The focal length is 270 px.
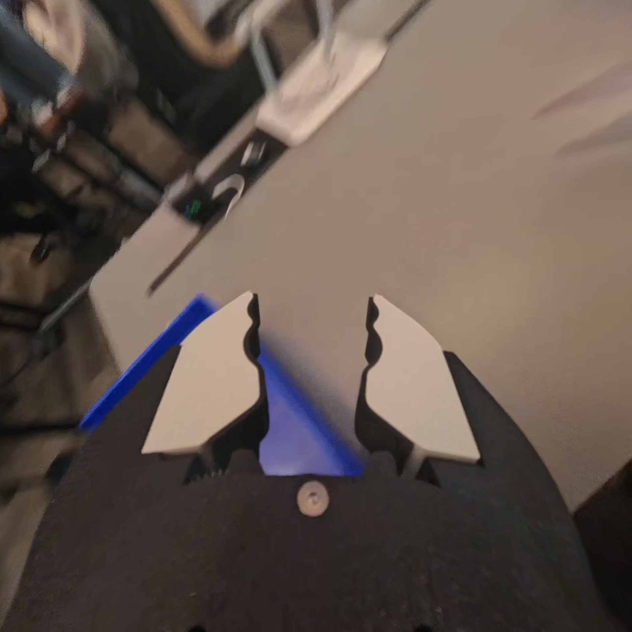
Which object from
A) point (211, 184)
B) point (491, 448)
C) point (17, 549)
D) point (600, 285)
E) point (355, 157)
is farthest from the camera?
point (17, 549)

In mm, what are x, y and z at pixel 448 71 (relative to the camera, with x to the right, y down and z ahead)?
(204, -375, 407)

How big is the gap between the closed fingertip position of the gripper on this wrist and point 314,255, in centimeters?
25.8

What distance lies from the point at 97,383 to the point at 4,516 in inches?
36.34

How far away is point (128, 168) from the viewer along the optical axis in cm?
129.5

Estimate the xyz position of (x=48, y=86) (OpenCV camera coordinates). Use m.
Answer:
(-0.838, -0.719, 0.829)

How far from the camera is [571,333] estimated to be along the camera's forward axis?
0.26m

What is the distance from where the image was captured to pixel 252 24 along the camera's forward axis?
1.146ft

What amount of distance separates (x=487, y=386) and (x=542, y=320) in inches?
3.42

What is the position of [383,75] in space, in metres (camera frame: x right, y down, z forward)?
(0.116, -0.411, 0.454)

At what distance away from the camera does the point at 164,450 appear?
0.198 feet

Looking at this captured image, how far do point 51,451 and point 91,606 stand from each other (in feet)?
7.50

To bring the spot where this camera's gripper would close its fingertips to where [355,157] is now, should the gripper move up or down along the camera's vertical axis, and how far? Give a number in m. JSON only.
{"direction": "up", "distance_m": 0.241}

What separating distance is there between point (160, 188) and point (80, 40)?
95.8cm

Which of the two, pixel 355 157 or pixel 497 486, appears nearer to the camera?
pixel 497 486

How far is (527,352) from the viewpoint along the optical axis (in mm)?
263

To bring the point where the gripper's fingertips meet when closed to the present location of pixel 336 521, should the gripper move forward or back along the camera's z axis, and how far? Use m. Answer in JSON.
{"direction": "back", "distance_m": 0.097}

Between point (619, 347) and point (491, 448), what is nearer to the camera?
point (491, 448)

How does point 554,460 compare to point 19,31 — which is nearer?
point 554,460

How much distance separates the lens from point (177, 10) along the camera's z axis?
0.32 meters

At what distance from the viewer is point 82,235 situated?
2.11 m

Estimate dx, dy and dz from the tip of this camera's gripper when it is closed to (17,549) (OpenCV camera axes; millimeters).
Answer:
(-1615, 1276, 1292)

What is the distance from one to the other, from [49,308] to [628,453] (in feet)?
9.59

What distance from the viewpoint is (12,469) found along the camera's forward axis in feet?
5.40

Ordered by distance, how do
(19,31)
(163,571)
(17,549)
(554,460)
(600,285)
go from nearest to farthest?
(163,571)
(554,460)
(600,285)
(19,31)
(17,549)

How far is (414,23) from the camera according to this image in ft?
1.53

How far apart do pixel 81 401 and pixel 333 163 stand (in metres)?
2.00
